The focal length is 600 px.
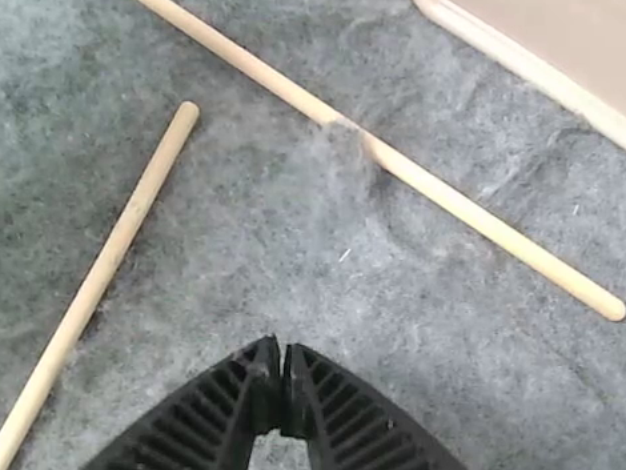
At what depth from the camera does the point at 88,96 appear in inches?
7.11

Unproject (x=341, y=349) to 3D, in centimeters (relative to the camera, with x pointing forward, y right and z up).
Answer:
(15.3, 0.7, -3.0)

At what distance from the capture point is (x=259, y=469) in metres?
0.145

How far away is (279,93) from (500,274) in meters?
0.081

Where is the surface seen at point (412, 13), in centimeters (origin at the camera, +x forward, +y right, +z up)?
(18.4, 3.0, 6.7)

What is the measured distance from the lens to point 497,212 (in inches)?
6.40

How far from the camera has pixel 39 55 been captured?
186 mm

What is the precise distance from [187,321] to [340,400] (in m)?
0.061

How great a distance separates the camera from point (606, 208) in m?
0.162

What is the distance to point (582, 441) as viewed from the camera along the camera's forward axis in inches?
5.65

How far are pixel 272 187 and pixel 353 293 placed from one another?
3.8cm

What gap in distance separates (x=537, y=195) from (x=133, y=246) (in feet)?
0.365

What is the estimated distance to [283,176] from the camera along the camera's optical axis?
169 mm

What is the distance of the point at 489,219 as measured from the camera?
0.530 ft

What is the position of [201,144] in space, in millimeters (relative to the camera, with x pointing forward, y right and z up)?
(174, -32, 26)

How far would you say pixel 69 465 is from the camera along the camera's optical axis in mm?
148

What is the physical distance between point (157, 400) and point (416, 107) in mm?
107
